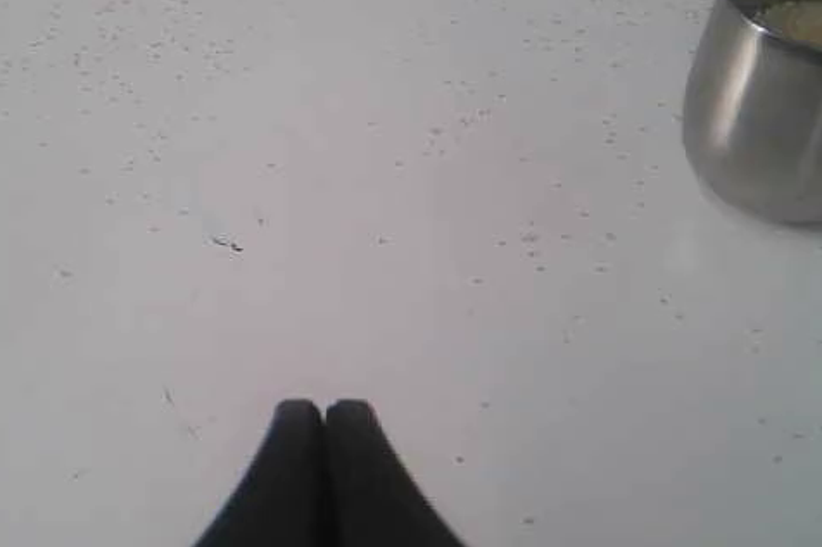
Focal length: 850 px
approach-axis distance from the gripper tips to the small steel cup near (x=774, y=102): 15.6 cm
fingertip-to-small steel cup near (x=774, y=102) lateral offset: right by 13.8 cm
